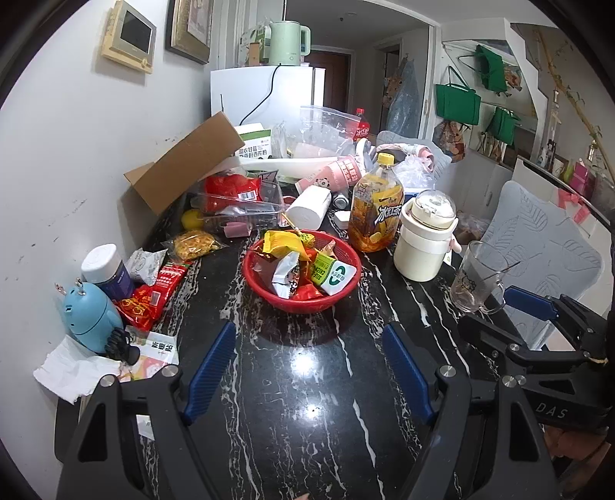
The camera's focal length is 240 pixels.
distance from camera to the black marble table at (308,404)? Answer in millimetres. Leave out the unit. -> 243
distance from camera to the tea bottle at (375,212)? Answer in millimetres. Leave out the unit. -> 415
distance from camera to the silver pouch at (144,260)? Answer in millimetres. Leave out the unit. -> 370
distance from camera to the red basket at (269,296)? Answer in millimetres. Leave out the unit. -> 299
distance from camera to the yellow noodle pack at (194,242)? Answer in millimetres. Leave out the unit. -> 441
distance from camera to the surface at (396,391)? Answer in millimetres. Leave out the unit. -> 254
